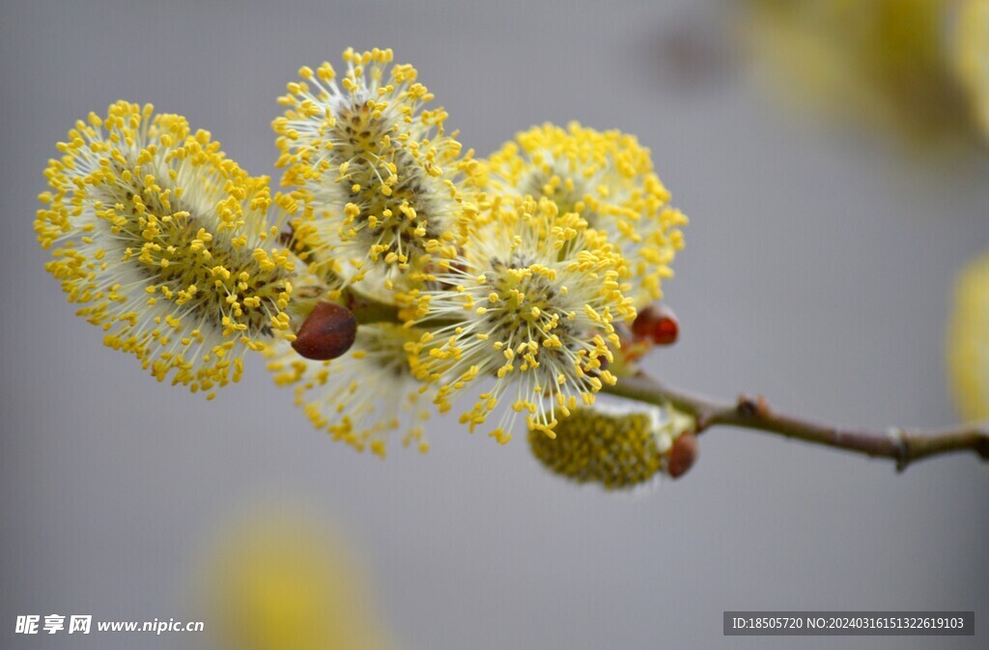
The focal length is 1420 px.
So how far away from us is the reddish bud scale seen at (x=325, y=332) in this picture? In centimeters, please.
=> Roughly 14.5 cm from the viewpoint.
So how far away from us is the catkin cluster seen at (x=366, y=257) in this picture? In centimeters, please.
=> Roughly 14.9 cm from the viewpoint.
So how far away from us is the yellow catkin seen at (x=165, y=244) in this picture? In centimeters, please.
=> Roughly 14.5 cm from the viewpoint.
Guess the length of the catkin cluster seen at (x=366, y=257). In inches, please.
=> Somewhere around 2.6 in.
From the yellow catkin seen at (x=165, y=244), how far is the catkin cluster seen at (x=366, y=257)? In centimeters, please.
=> Approximately 2.1 cm.
